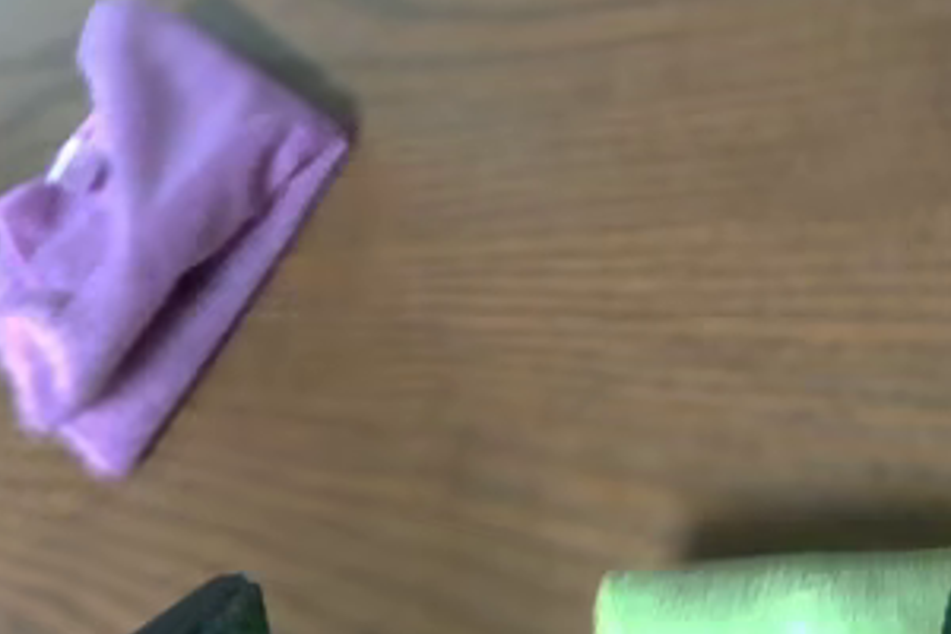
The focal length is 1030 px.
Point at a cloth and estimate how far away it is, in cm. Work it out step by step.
Position in the image: (147, 232)
Edge pixels: (14, 390), (235, 58)
Size in pixels = √((235 - 14)² + (390 - 58)²) = 399 px
True size ≈ 13.2 cm
Distance = focal length · true size / size in pixels = 1030 · 13.2 / 399 = 34.1 cm
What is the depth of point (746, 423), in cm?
23.4
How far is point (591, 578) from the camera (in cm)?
24.8
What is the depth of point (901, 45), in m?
0.235
